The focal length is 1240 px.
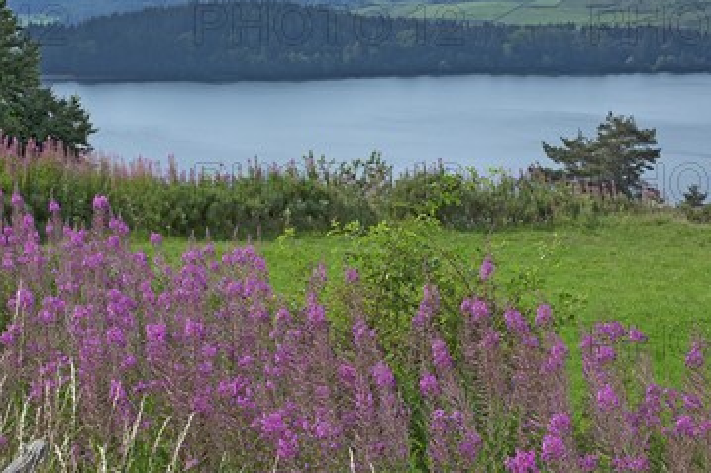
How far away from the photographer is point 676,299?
12.3 meters

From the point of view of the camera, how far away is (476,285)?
6.17 m

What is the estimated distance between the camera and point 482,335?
534 centimetres

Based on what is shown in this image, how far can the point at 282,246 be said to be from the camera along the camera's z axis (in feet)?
22.6

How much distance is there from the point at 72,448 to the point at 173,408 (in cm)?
41

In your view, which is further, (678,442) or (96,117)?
(96,117)

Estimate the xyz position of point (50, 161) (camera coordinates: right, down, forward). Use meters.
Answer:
(-3.86, -0.95, 15.81)

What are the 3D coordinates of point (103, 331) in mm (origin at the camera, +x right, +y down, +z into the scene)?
(-1113, 421, 5523)

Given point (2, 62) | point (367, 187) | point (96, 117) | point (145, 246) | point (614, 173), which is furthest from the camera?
point (96, 117)

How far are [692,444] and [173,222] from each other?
12.1m

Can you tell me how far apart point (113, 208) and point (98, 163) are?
1720 mm

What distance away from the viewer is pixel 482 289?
609 centimetres

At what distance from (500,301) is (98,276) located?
2.15m

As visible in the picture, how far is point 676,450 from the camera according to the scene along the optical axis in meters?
3.95

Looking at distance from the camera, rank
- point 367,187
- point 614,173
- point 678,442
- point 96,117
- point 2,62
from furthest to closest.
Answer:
point 96,117 > point 614,173 > point 2,62 > point 367,187 > point 678,442

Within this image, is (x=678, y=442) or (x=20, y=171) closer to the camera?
(x=678, y=442)

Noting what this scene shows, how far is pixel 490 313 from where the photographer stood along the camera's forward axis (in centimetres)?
572

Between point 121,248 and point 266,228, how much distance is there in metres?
8.60

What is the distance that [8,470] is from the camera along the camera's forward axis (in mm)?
4168

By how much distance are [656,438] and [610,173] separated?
5093 centimetres

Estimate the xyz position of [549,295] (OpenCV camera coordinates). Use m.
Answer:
(1.72, 0.53, 10.93)

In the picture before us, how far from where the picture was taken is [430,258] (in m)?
6.34
